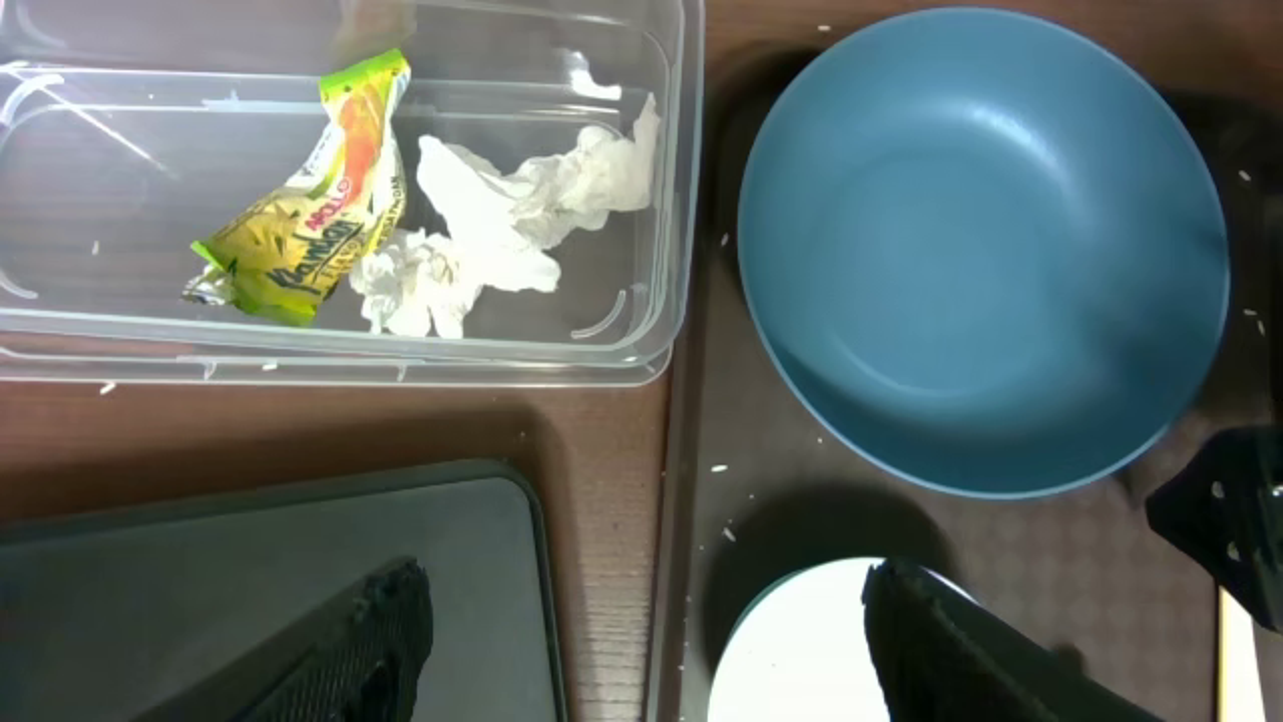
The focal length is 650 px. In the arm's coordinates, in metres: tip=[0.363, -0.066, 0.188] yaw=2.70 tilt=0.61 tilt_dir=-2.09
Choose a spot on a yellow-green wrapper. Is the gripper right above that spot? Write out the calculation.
Yellow-green wrapper: pixel (311, 209)
Going straight down, the gripper lands at: (616, 503)
Error right in the picture ≈ -0.125 m
Error up in the picture ≈ 0.115 m
Picture right, in the arm's axes = (cos(yaw), sin(yaw)) = (cos(2.70), sin(2.70)) = (-0.904, 0.427)
Picture up, in the arm's axes = (-sin(yaw), cos(yaw)) = (-0.427, -0.904)
Move = error right · picture right + error up · picture up = -0.125 · (-0.904, 0.427) + 0.115 · (-0.427, -0.904) = (0.064, -0.157) m
Goal = tip + move = (0.363, -0.066) + (0.064, -0.157) = (0.427, -0.223) m
Length of the move = √(0.064² + (-0.157)²) = 0.170 m
Lined up (within 0.02 m)? 0.170 ≥ 0.02, so no
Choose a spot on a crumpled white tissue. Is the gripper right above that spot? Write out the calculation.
Crumpled white tissue: pixel (504, 223)
Going straight down, the gripper lands at: (616, 503)
Error right in the picture ≈ -0.048 m
Error up in the picture ≈ 0.110 m
Picture right, in the arm's axes = (cos(yaw), sin(yaw)) = (cos(2.70), sin(2.70)) = (-0.904, 0.427)
Picture up, in the arm's axes = (-sin(yaw), cos(yaw)) = (-0.427, -0.904)
Move = error right · picture right + error up · picture up = -0.048 · (-0.904, 0.427) + 0.110 · (-0.427, -0.904) = (-0.004, -0.120) m
Goal = tip + move = (0.363, -0.066) + (-0.004, -0.120) = (0.359, -0.186) m
Length of the move = √((-0.004)² + (-0.120)²) = 0.120 m
Lined up (within 0.02 m)? 0.120 ≥ 0.02, so no
